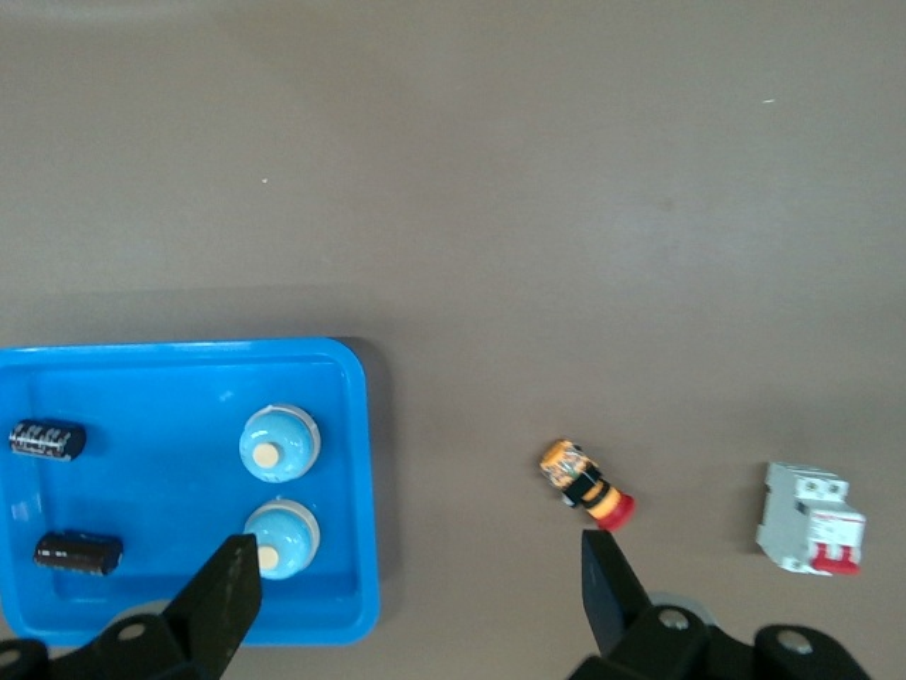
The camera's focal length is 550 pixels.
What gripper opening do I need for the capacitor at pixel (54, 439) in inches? ~1.2 inches.
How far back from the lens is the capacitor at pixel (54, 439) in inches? ~17.9 inches.
